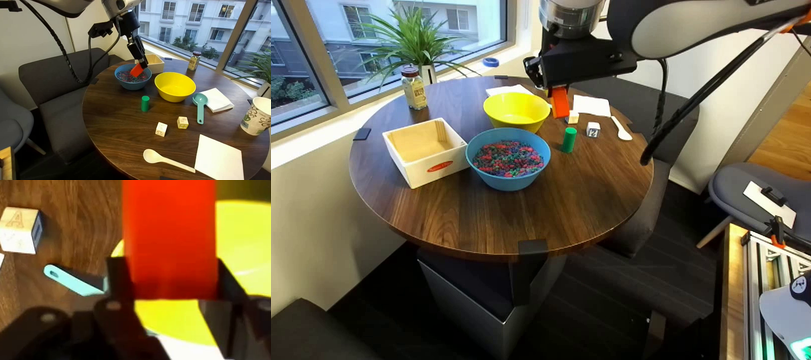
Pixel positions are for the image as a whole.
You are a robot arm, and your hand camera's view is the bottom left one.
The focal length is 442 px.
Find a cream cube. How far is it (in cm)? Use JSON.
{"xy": [19, 230], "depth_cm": 37.8}
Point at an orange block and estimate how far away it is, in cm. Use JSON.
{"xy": [169, 209], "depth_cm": 15.3}
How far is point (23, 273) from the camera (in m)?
0.476
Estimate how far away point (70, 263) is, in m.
0.449
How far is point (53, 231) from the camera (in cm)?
41.5
